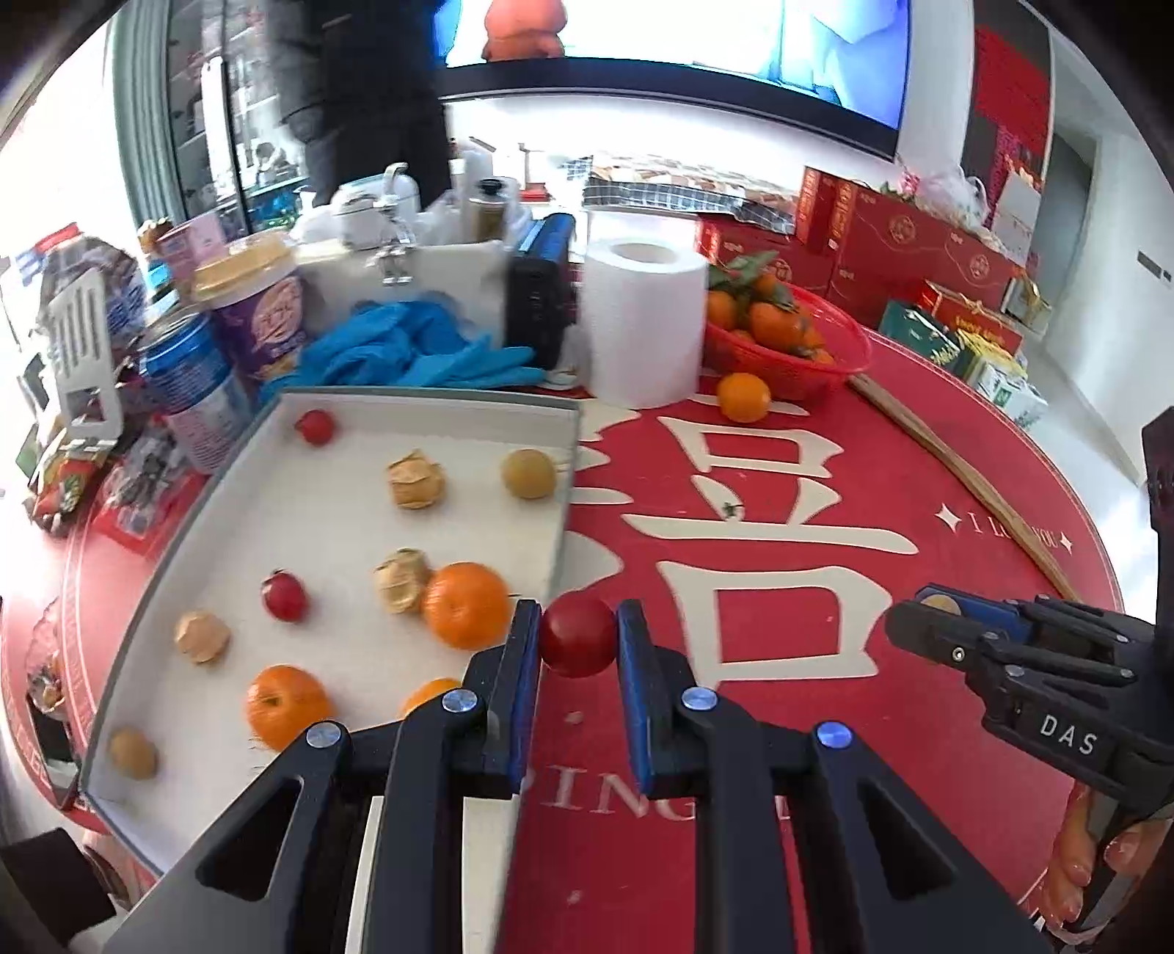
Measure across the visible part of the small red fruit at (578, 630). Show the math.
Real size ~ 2.3 cm
Edge pixels: (578, 591), (578, 678)
Size in the image = 678 - 591 = 87 px
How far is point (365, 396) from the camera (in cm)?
25.5
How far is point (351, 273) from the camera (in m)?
0.261
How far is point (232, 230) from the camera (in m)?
1.416
